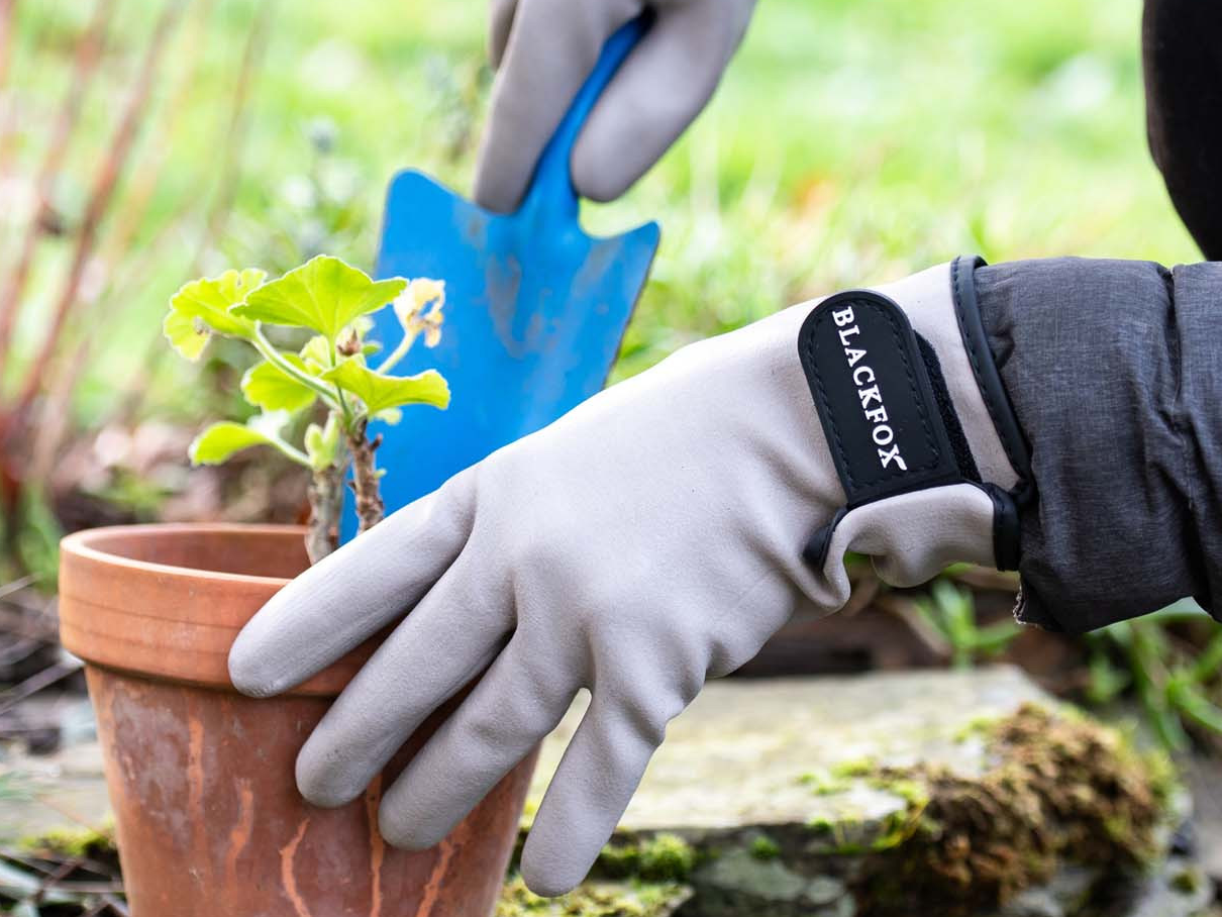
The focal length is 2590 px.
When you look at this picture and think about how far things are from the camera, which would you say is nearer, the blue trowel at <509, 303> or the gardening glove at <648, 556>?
Pretty sure it's the gardening glove.
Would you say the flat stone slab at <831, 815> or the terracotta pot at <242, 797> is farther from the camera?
The flat stone slab is the farther one.
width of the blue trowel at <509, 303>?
The blue trowel at <509, 303>: about 8 centimeters.
